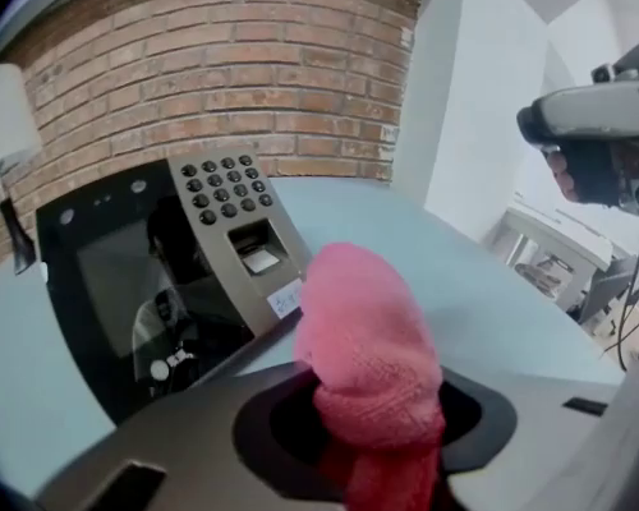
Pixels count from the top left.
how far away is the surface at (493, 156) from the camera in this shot Its depth is about 37.6 cm.
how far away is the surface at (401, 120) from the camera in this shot Its depth is about 47.1 cm.
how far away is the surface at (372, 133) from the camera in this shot Its depth is about 49.0 cm.
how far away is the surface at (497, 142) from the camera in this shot Its depth is about 35.1 cm.
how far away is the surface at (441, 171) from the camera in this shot Its depth is about 39.2 cm.
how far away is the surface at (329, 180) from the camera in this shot Its depth is about 50.7 cm.
